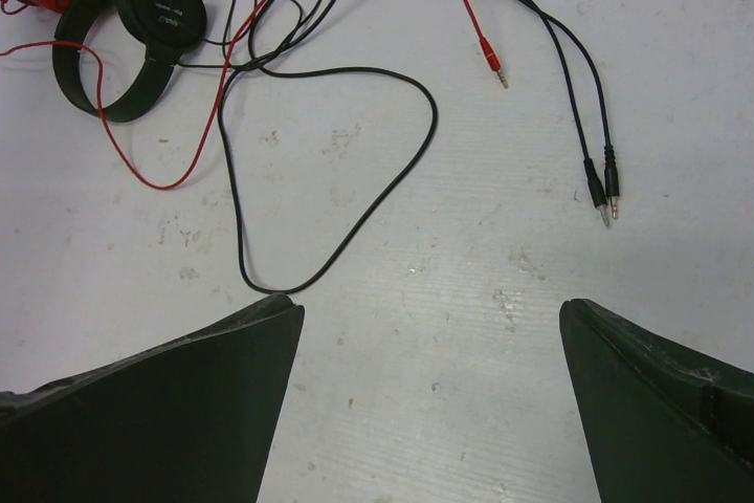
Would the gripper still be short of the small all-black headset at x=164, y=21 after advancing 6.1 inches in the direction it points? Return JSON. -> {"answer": true}
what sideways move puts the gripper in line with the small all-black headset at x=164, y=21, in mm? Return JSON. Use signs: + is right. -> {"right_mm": -244}
